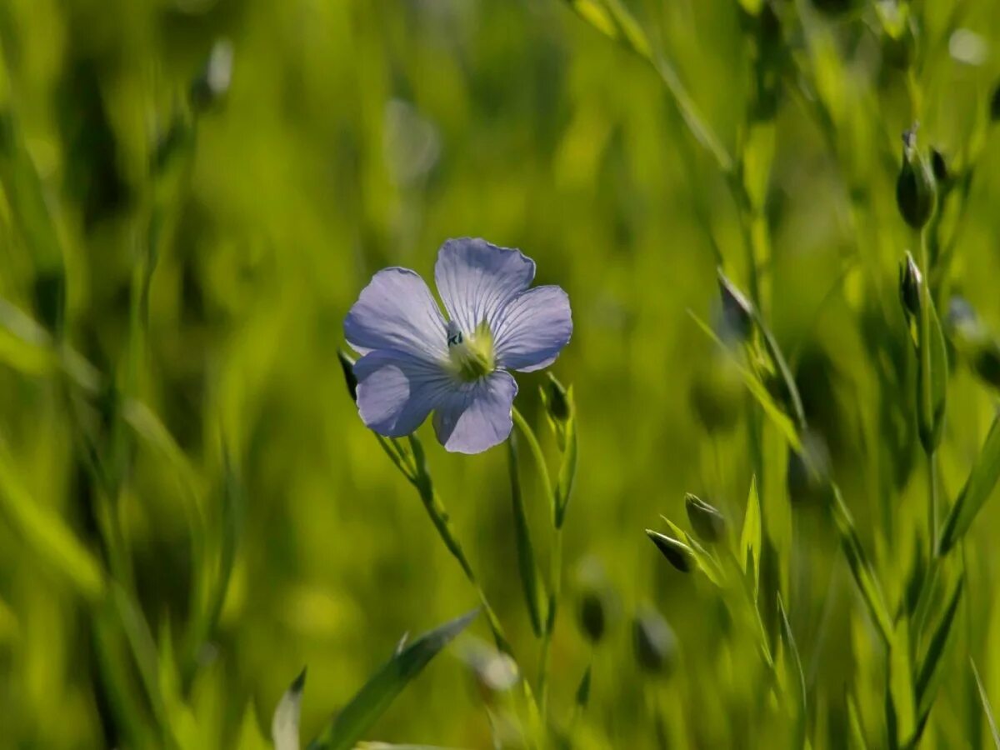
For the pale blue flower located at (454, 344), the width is 1 inch.
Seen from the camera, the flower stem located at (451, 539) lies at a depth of 7 inches.
